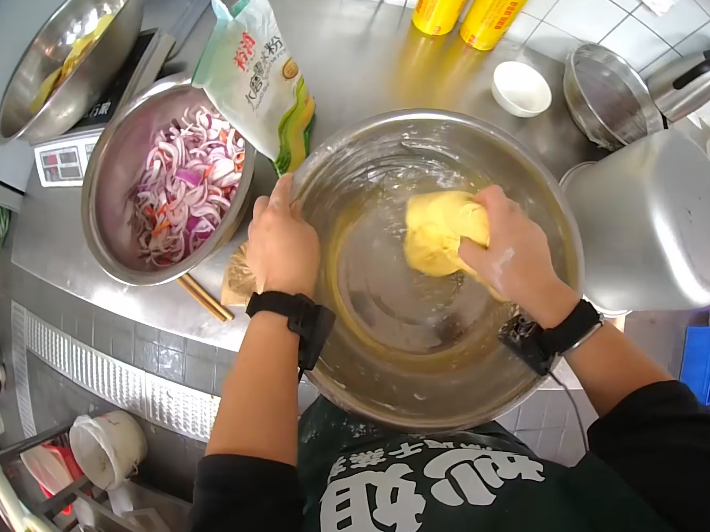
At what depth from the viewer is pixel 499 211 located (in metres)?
0.294

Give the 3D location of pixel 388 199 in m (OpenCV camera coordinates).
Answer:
(0.051, -0.105, 0.510)

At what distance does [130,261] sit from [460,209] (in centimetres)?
48.9

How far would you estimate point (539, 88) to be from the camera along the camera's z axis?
488 mm

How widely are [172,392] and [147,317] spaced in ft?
3.285

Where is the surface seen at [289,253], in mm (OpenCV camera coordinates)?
(-63, -11, 309)

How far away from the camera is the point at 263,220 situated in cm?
32.6

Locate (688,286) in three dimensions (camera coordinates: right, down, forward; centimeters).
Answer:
(44.7, 3.1, 27.0)

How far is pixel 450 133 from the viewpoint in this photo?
16.62 inches

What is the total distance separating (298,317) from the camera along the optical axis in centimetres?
28.9

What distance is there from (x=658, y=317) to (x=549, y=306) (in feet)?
5.806

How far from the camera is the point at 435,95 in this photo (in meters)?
0.707

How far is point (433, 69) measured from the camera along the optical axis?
656 millimetres

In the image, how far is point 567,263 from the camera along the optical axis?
0.389 m

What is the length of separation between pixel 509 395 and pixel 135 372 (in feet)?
5.183

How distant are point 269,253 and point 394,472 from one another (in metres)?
0.226

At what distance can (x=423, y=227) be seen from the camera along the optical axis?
0.402m
